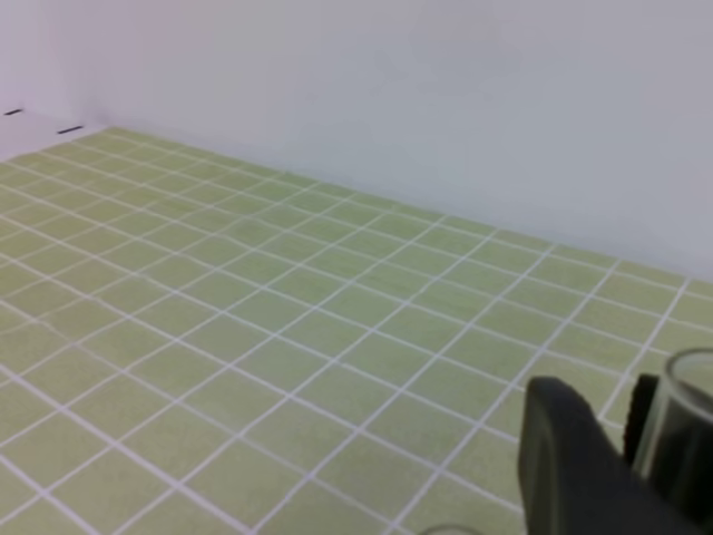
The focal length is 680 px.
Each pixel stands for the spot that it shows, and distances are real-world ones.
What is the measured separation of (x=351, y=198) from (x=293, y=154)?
0.306ft

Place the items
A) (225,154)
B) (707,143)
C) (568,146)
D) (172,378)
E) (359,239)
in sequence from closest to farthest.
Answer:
(172,378) → (707,143) → (568,146) → (359,239) → (225,154)

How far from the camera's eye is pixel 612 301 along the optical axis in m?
0.45

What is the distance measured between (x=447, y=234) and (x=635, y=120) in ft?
0.52

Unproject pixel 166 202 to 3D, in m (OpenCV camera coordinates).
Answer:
(-0.162, -0.076, 0.618)

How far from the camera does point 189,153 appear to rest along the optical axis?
0.74m

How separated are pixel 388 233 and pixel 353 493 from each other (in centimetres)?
27.8

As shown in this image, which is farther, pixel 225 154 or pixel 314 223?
pixel 225 154

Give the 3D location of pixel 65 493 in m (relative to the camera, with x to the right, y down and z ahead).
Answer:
(-0.128, 0.095, 0.314)

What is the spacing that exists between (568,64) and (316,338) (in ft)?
0.84

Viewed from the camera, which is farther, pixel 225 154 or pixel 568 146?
pixel 225 154

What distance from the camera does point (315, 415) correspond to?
35.7 centimetres

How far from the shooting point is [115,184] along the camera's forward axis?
0.66 m

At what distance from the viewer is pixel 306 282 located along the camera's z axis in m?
0.48

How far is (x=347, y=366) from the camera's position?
0.39m

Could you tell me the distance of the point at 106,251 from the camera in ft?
1.75

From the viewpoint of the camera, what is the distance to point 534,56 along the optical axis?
1.578 feet

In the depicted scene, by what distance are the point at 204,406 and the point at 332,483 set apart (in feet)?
0.30

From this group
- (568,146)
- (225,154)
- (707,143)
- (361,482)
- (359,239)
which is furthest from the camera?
(225,154)

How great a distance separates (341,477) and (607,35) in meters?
0.33

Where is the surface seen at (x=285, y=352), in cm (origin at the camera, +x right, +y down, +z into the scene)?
(-3.5, 4.0, 40.7)

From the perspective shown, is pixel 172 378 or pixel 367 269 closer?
pixel 172 378

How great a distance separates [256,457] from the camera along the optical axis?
0.33 metres
